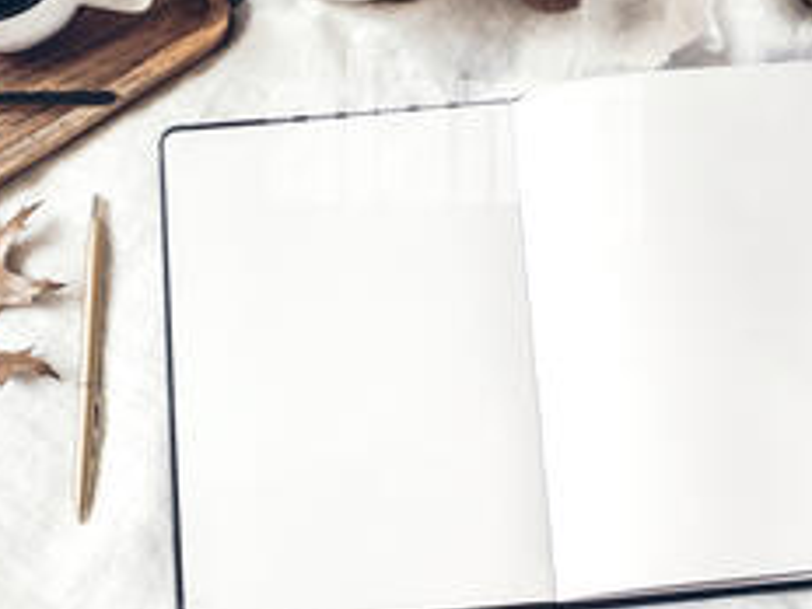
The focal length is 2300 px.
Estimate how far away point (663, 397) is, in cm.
90.8
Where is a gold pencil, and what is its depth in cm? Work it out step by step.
Position in the image: (92, 362)
Endpoints: (85, 519), (99, 197)
Size in pixels = √((99 − 85)² + (519 − 197)²) = 322 px
Physical size ≈ 13.2 cm
Distance from the camera = focal length × physical size / size in pixels = 2300 × 13.2 / 322 = 94.3 cm
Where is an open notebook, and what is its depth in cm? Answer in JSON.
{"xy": [533, 351], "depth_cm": 93.5}
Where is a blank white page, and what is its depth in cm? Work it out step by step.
Position in the image: (712, 330)
Endpoints: (677, 78), (747, 582)
Size in pixels = √((747 − 677)² + (582 − 78)²) = 509 px
Physical size ≈ 20.3 cm
Distance from the camera = focal length × physical size / size in pixels = 2300 × 20.3 / 509 = 91.7 cm
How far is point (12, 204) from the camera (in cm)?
96.3
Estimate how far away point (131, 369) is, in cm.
94.9
